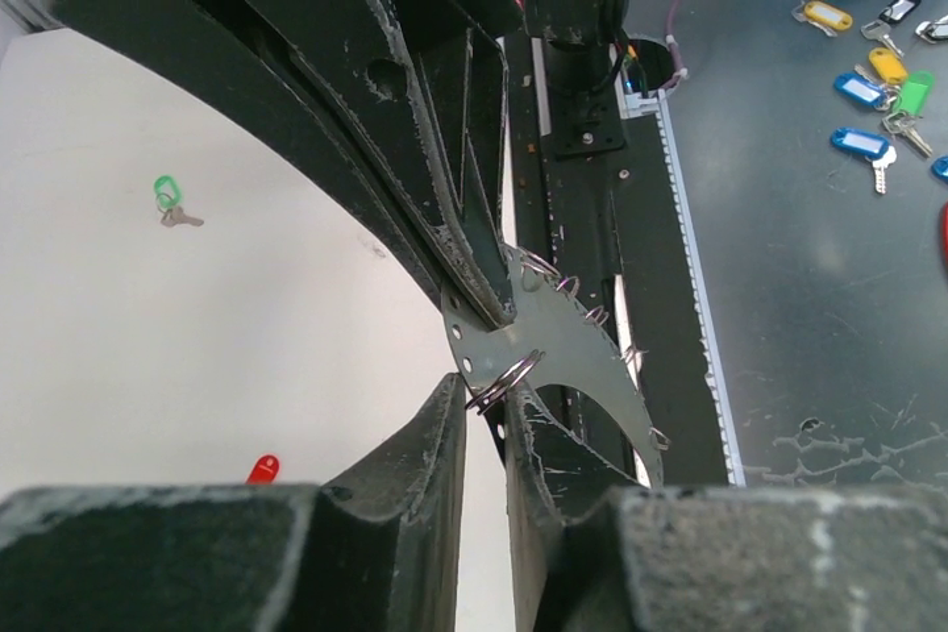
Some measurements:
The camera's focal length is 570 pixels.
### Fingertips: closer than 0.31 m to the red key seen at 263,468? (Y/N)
N

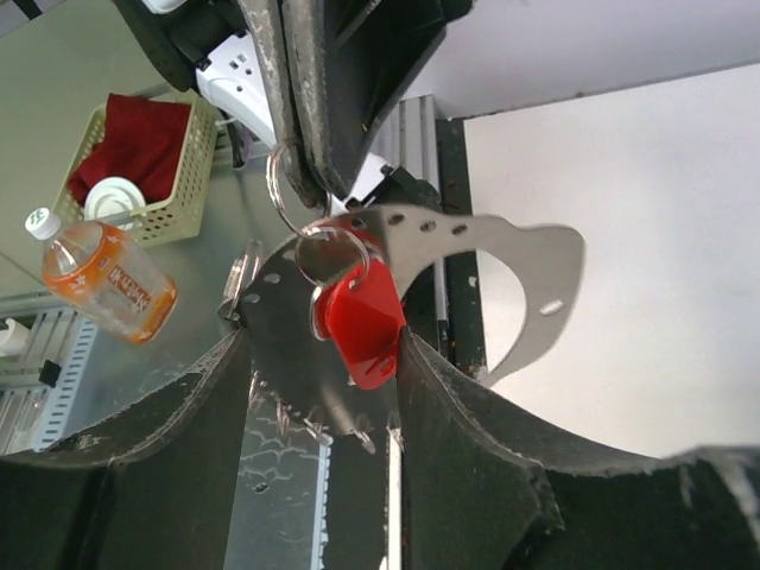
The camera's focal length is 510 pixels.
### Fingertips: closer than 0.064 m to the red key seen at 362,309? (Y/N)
Y

